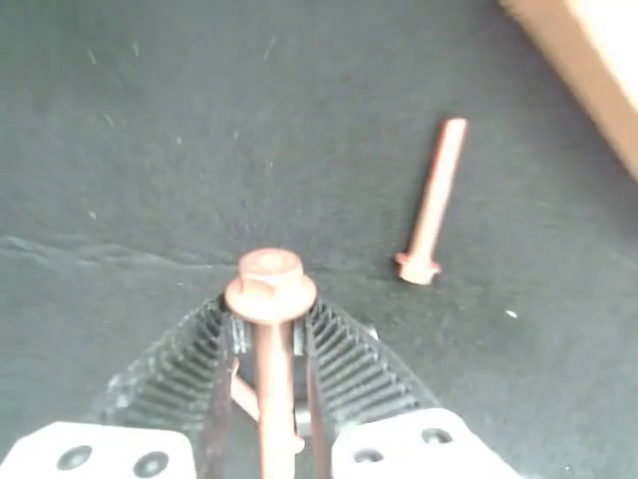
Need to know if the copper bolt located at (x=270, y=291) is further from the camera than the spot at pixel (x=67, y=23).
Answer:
No.
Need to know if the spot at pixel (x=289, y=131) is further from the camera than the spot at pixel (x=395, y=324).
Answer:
No.
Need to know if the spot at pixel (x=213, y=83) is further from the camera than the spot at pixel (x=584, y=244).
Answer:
No.
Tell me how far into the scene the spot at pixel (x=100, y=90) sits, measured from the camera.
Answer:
18.8 centimeters or so.
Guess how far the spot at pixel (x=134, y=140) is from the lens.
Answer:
Around 19.5 centimeters.
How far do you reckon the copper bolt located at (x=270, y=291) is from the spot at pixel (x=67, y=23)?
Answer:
Close to 14.4 centimeters.
